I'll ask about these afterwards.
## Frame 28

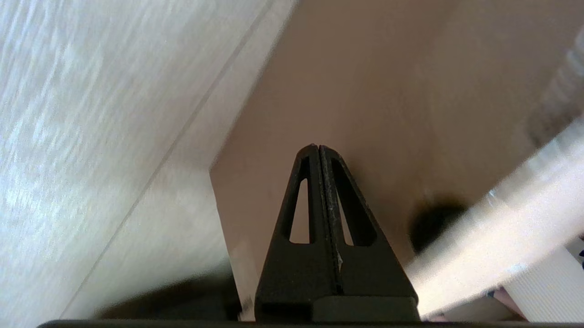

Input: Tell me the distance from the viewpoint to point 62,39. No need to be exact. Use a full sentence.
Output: From where the picture was taken, point 62,39 is about 0.15 m away.
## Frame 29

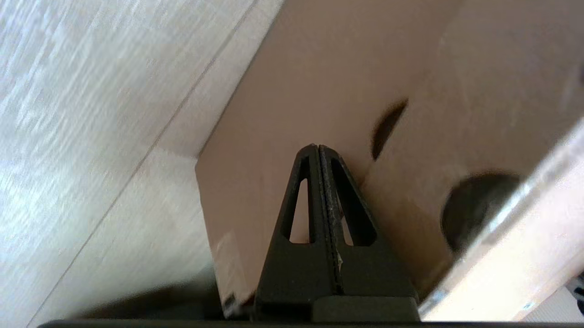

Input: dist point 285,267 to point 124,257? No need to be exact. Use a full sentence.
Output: Going straight from point 285,267 to point 124,257 covers 0.35 m.
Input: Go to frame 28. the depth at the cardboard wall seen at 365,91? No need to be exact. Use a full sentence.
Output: The cardboard wall seen at 365,91 is at a depth of 0.13 m.
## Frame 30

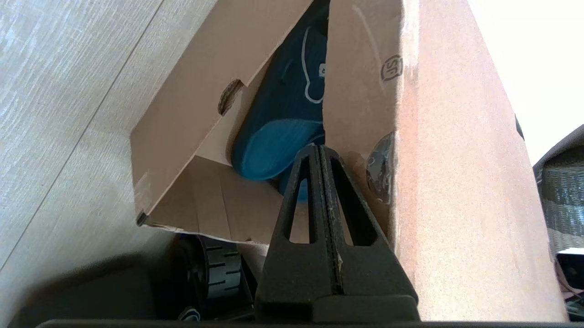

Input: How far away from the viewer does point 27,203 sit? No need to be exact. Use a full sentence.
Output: The distance from the camera to point 27,203 is 0.36 m.
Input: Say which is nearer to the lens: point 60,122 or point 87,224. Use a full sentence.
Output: In this photo, of point 60,122 and point 87,224, the one closer to the camera is point 60,122.
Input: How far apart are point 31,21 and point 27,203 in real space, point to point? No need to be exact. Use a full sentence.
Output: In the real scene, point 31,21 and point 27,203 are separated by 0.24 m, point to point.
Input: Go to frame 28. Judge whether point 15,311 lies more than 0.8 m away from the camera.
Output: no
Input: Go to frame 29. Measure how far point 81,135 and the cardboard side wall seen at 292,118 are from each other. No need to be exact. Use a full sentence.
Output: The distance of point 81,135 from the cardboard side wall seen at 292,118 is about 0.16 m.
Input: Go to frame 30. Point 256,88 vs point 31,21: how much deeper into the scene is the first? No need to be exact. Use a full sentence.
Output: The depth of point 256,88 exceeds that of point 31,21 by 0.11 m.
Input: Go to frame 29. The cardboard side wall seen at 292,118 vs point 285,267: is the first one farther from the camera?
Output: yes
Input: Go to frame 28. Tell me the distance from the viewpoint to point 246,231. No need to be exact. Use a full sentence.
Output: Judging by eye, point 246,231 is 0.20 m from the camera.
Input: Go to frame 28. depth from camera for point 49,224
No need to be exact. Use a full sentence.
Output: Along the camera's viewing axis, point 49,224 is 0.26 m out.
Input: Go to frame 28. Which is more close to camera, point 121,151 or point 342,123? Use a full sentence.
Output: Between point 121,151 and point 342,123, the one that comes first in depth is point 342,123.
